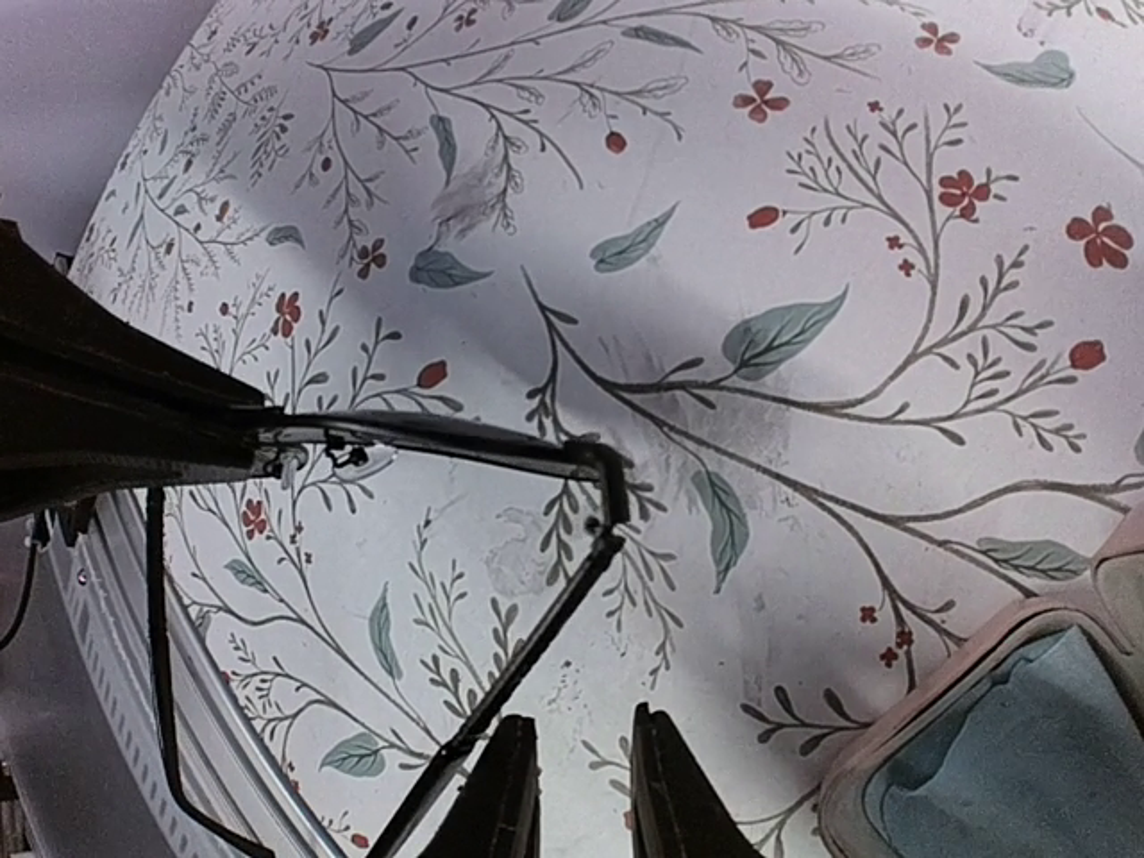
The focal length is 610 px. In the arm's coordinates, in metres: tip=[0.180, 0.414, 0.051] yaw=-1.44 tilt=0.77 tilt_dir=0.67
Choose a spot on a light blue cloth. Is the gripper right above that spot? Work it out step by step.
Light blue cloth: pixel (1030, 769)
Where the gripper would land: (582, 737)
Gap right in the image ≈ 0.081 m
Gap up in the image ≈ -0.019 m
Image right, in the arm's axes = (cos(yaw), sin(yaw)) = (cos(-1.44), sin(-1.44)) = (0.130, -0.991)
Image up, in the arm's axes = (-sin(yaw), cos(yaw)) = (0.991, 0.130)
Move = gap right × image right + gap up × image up = 0.081 × (0.130, -0.991) + (-0.019) × (0.991, 0.130) = (-0.008, -0.083) m
Goal = tip + move = (0.180, 0.414) + (-0.008, -0.083) = (0.172, 0.331) m
Distance to move = √((-0.008)² + (-0.083)²) = 0.083 m
Lined up (within 0.02 m)? 0.083 ≥ 0.02, so no
